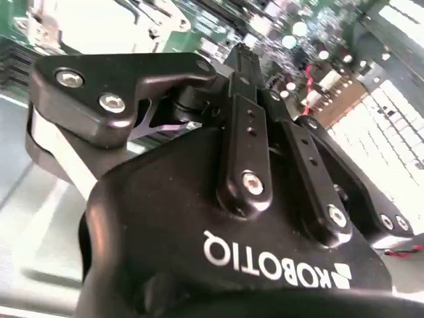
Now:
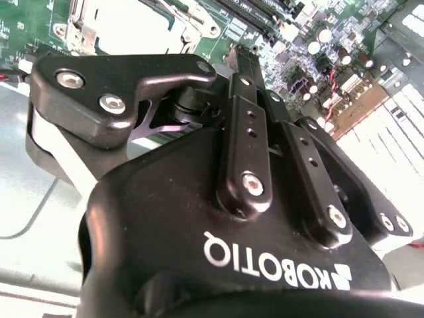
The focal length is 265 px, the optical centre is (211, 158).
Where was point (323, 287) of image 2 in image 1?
on the gripper
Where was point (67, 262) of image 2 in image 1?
hidden
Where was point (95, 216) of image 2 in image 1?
on the gripper
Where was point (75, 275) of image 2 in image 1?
hidden
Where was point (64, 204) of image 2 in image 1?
hidden
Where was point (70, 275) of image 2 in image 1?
hidden
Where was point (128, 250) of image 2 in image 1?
on the gripper
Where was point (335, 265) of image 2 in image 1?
on the gripper
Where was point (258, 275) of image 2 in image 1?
on the gripper
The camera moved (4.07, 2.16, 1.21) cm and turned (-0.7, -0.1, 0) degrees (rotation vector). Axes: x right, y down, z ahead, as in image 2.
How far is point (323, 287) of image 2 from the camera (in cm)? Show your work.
Match in image 1: it moves with the camera, so can't triangulate
Depth by eye ~ 5.8 cm
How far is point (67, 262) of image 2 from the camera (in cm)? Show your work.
Match in image 1: hidden, so can't triangulate
Depth by eye ~ 16.0 cm
